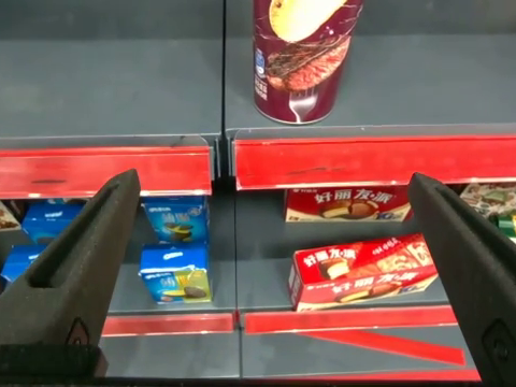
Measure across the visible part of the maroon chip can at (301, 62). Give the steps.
Real size: about 5.9 cm
Edge pixels: (255, 62), (344, 62)
Apparent size = 344 - 255 = 89 px
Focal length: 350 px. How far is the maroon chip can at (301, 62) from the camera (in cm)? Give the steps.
Depth = focal length * real size / apparent size = 350 * 5.9 / 89 = 23.2 cm
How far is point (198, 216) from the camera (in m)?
0.559
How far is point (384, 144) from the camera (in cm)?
26.3
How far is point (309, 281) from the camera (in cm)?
49.2
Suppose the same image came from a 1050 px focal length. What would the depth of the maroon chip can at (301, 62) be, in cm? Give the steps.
Depth = focal length * real size / apparent size = 1050 * 5.9 / 89 = 69.6 cm
